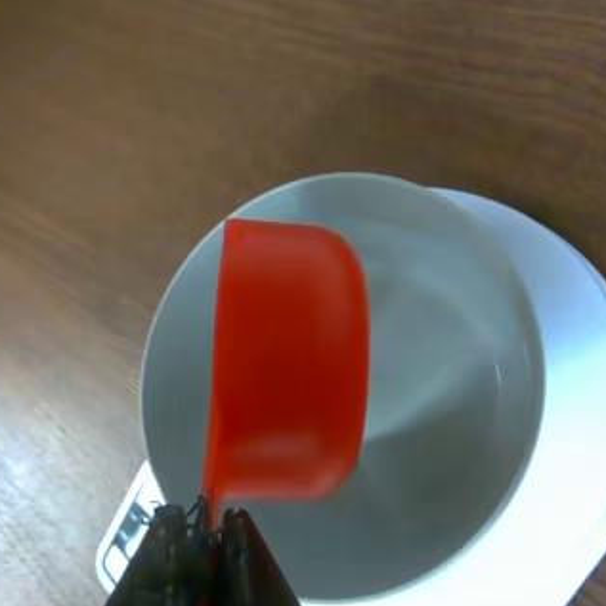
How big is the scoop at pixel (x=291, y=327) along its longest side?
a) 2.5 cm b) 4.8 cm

b

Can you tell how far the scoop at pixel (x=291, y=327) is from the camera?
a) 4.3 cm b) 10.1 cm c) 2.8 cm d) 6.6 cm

b

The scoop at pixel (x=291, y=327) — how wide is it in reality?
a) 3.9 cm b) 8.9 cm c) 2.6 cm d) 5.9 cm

c

